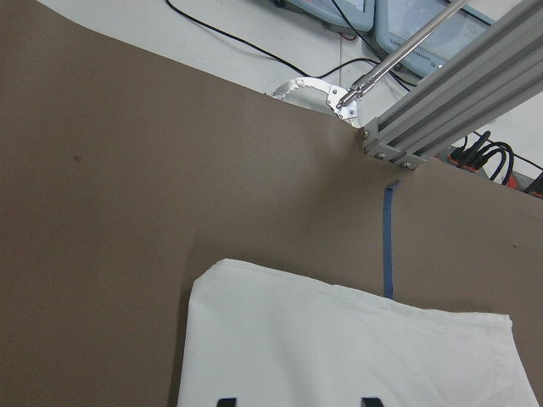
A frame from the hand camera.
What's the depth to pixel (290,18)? 0.59 meters
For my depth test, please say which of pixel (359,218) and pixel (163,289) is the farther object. pixel (359,218)
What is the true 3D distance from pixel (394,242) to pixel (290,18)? 0.39 meters
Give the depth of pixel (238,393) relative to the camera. 0.27 meters
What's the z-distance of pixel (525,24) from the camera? 0.25 meters
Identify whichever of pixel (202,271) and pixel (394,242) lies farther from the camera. pixel (394,242)
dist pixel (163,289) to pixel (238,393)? 0.09 meters
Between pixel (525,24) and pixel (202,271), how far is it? 0.28 meters
